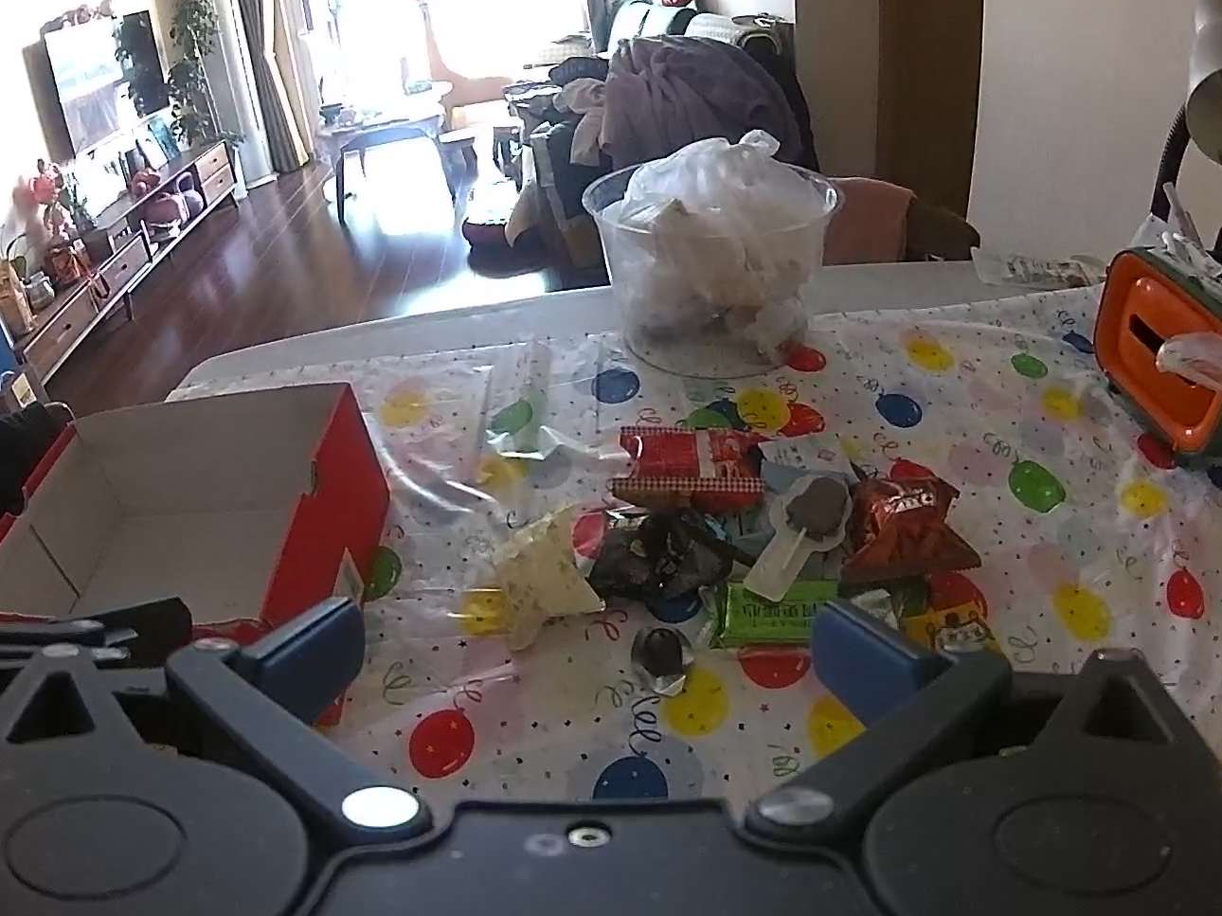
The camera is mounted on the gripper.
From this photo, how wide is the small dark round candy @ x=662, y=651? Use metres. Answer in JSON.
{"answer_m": 0.036}
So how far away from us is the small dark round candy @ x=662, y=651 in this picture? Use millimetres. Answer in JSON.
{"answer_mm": 395}
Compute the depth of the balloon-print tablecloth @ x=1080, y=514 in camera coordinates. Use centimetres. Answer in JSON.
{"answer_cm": 43.7}
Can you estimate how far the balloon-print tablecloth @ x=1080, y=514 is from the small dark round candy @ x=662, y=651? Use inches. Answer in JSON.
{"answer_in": 13.2}
